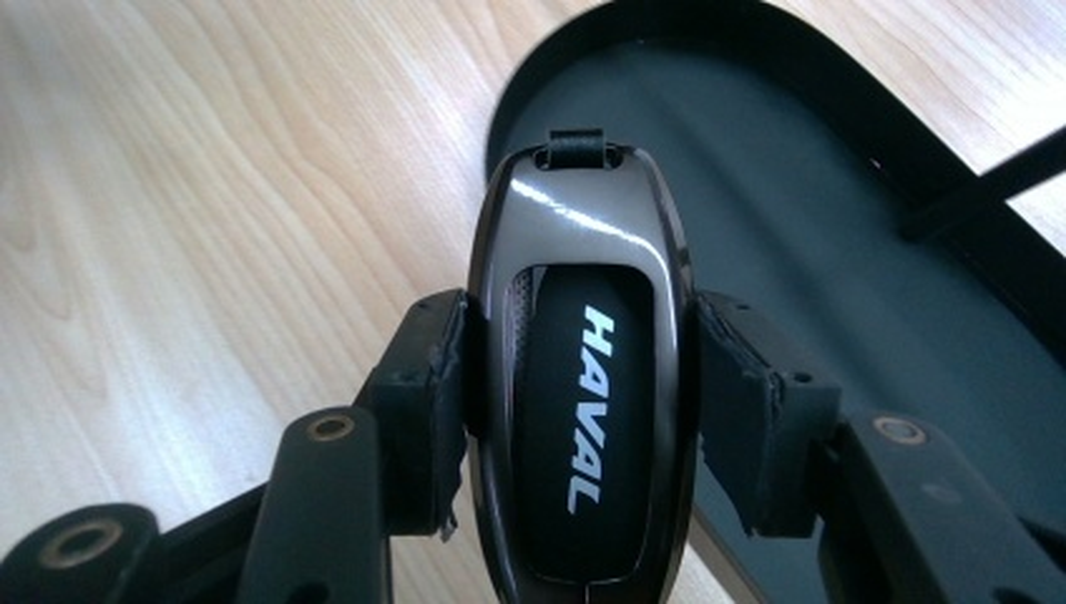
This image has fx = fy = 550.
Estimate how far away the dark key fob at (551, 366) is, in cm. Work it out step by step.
Physical size ~ 3.5 cm
Opposite edges: (476, 366), (687, 366)
Size in the image = 687 - 476 = 211 px
Depth = focal length * physical size / size in the image = 550 * 3.5 / 211 = 9.1 cm
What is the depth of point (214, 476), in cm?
21.4
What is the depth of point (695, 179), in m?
0.232
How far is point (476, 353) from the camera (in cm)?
9.4
